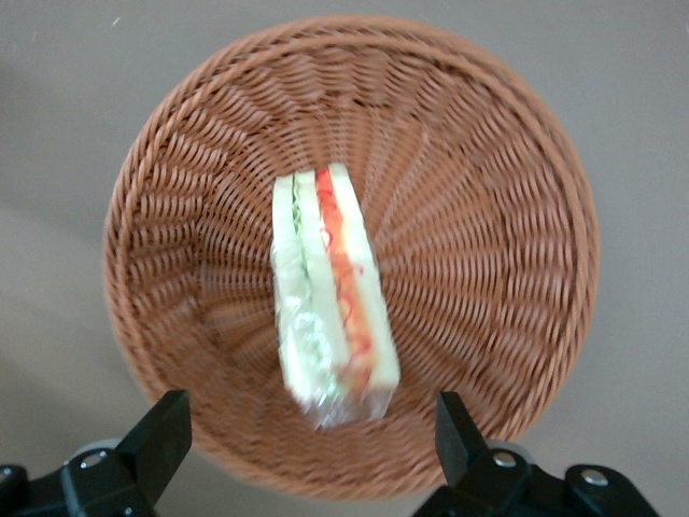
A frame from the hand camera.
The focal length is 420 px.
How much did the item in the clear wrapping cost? Can't tell from the photo
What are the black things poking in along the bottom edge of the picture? Gripper fingers
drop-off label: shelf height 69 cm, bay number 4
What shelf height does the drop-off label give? The label gives a shelf height of 69 cm.
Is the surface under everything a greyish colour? Yes, the surface underneath is grey.
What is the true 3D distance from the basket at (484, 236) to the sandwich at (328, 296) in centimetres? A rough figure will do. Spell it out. Twelve centimetres.
